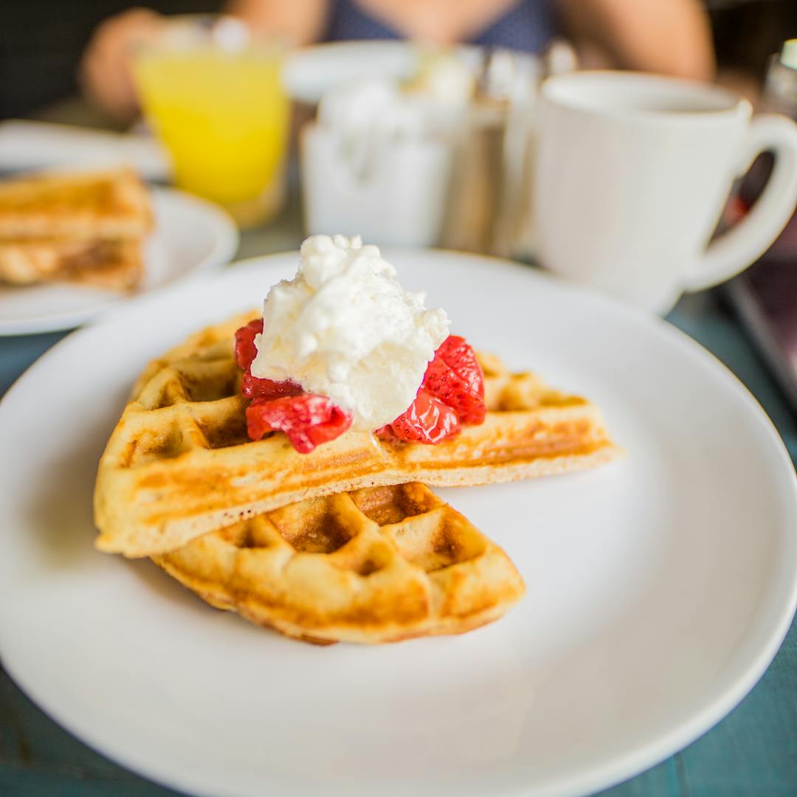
Operator: How wide is the glass of orange juice, so I know how far to open the claw?
Robot: The glass of orange juice is roughly 6.0 cm across.
Operator: Identify whichever of the glass of orange juice and the whipped cream dollop near (348, 330) lies farther from the camera.
Robot: Between the glass of orange juice and the whipped cream dollop near (348, 330), the more distant from the lens is the glass of orange juice.
Operator: For a two-finger grasp, how wide is the whipped cream dollop near (348, 330)?
Robot: The estimated width of the whipped cream dollop near (348, 330) is 4.5 cm.
Operator: How far does the sliced strawberry near (297, 419) extend at its longest?
Robot: In real life, the sliced strawberry near (297, 419) is about 2.7 cm long.
Operator: How long do you think the red strawberry topping near (328, 420) is?
Robot: The object referred to as the red strawberry topping near (328, 420) is roughly 6.5 cm long.
